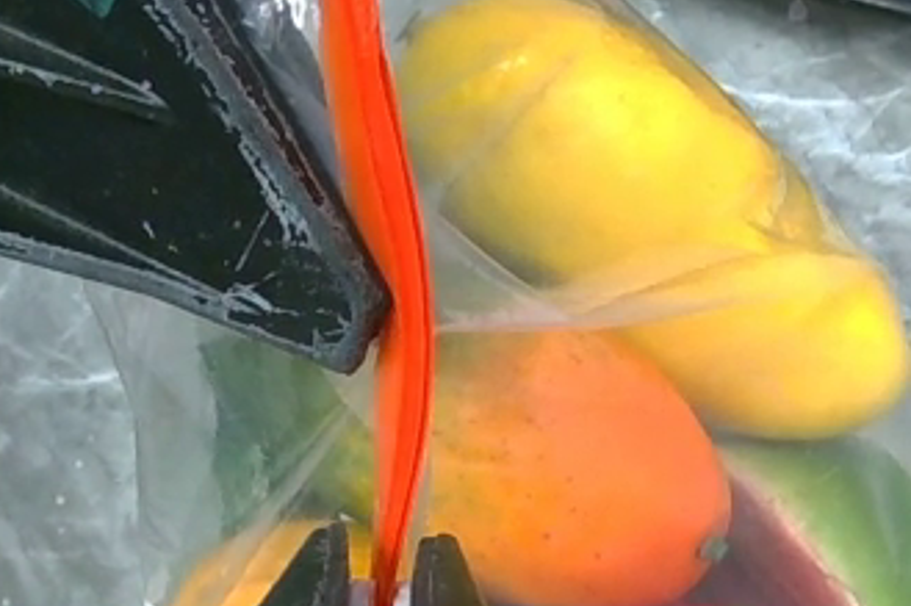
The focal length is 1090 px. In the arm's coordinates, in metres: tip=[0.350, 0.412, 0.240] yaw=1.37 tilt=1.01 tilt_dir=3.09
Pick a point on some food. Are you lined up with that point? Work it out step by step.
Food: pixel (840, 535)
Where the gripper would land if it went straight down: (562, 553)
Error right in the image ≈ 0.066 m
Error up in the image ≈ 0.004 m
Image right, in the arm's axes = (cos(yaw), sin(yaw)) = (cos(1.37), sin(1.37)) = (0.199, 0.980)
Image up, in the arm's axes = (-sin(yaw), cos(yaw)) = (-0.980, 0.199)
Move = error right × image right + error up × image up = 0.066 × (0.199, 0.980) + 0.004 × (-0.980, 0.199) = (0.009, 0.065) m
Target = tip + move = (0.350, 0.412) + (0.009, 0.065) = (0.359, 0.477) m
Distance to move = √(0.009² + 0.065²) = 0.066 m
Lined up (within 0.02 m)? 0.066 ≥ 0.02, so no
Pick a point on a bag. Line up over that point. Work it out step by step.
Bag: pixel (674, 441)
Where the gripper would land if it went straight down: (562, 553)
Error right in the image ≈ 0.039 m
Error up in the image ≈ 0.020 m
Image right, in the arm's axes = (cos(yaw), sin(yaw)) = (cos(1.37), sin(1.37)) = (0.199, 0.980)
Image up, in the arm's axes = (-sin(yaw), cos(yaw)) = (-0.980, 0.199)
Move = error right × image right + error up × image up = 0.039 × (0.199, 0.980) + 0.020 × (-0.980, 0.199) = (-0.012, 0.042) m
Target = tip + move = (0.350, 0.412) + (-0.012, 0.042) = (0.338, 0.454) m
Distance to move = √((-0.012)² + 0.042²) = 0.044 m
Lined up before moving (within 0.02 m)? 0.044 ≥ 0.02, so no
